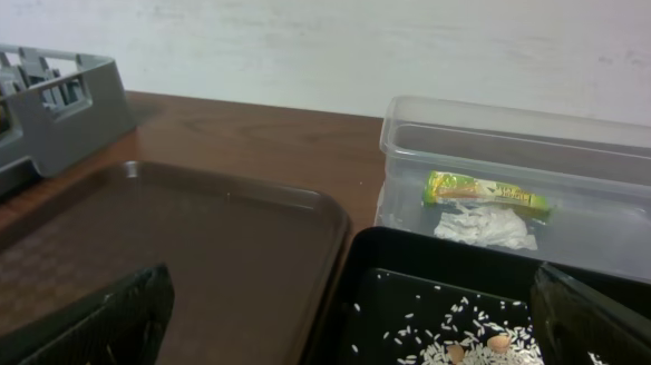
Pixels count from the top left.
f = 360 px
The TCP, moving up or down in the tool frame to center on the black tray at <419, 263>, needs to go 0.135 m down.
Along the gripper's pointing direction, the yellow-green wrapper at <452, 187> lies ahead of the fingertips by 0.257 m.
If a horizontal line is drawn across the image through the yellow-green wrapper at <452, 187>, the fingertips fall below it.
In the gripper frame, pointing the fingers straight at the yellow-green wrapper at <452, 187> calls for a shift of 0.108 m to the right and 0.106 m down.
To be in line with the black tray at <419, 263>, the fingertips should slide 0.062 m to the right.
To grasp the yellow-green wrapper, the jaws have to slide right.
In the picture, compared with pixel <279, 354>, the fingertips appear higher.
